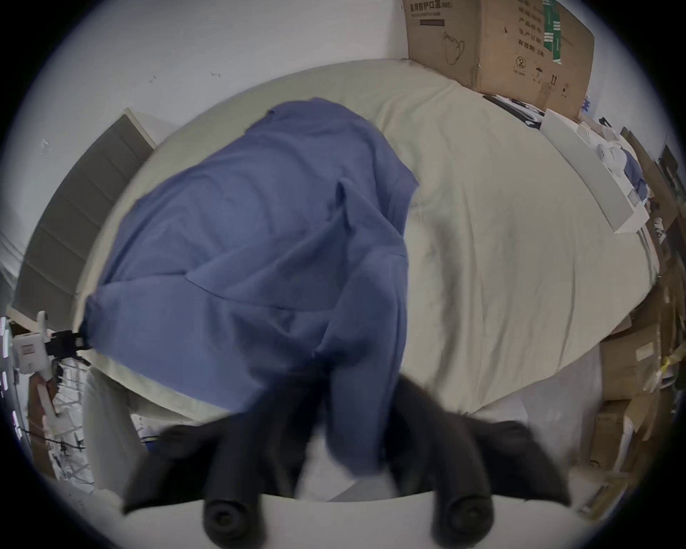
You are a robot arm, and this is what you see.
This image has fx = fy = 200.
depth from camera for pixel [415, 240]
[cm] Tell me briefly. Looks like 15.9 cm.
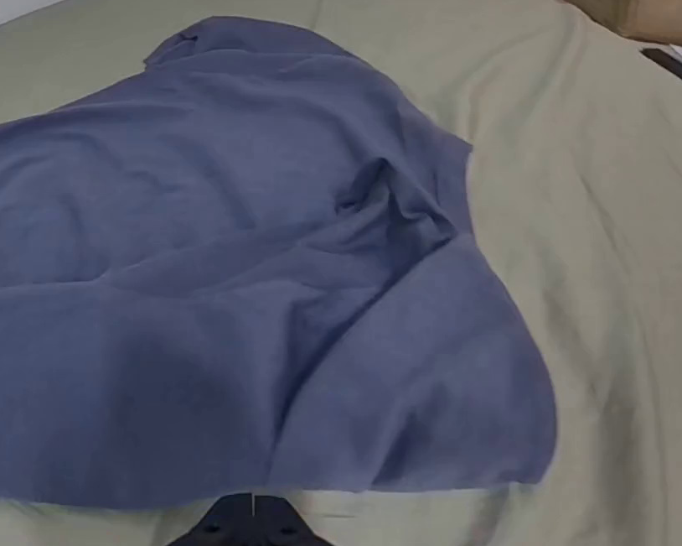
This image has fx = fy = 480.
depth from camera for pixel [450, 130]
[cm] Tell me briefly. Looks like 33.0 cm.
